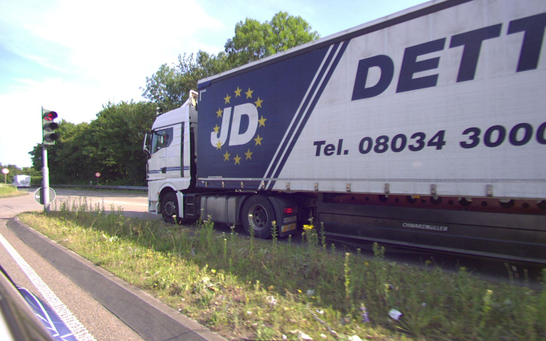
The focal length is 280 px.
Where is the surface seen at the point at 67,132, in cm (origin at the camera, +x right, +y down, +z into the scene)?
(-4114, -738, 5807)

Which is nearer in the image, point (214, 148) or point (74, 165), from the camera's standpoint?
point (214, 148)

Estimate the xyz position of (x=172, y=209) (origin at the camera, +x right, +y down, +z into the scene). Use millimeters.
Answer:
(-2896, 1173, 8539)

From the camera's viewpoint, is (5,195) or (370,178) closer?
(370,178)

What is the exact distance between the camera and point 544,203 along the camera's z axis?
4841 millimetres

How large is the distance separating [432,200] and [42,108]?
1196 centimetres

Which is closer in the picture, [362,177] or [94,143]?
[362,177]

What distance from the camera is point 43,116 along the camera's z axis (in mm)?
9687

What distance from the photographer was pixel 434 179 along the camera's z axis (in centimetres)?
419

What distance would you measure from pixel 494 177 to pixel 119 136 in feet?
136

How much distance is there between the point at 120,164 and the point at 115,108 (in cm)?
1155

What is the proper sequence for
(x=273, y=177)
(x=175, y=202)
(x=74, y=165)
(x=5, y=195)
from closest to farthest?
(x=273, y=177) → (x=175, y=202) → (x=5, y=195) → (x=74, y=165)

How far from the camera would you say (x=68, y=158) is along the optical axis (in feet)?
172

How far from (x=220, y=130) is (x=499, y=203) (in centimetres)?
598

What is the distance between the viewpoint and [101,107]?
3784 centimetres

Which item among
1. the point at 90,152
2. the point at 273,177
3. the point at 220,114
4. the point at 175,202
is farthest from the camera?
the point at 90,152

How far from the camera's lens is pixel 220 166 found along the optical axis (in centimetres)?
716

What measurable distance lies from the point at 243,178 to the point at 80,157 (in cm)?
5299

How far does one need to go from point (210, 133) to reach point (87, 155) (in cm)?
4469

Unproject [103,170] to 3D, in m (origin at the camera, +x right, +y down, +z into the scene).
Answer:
(-27.96, 0.17, 48.12)

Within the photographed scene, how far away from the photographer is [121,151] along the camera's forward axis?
1452 inches

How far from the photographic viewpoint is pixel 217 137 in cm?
729

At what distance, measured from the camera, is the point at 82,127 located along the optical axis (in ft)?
190
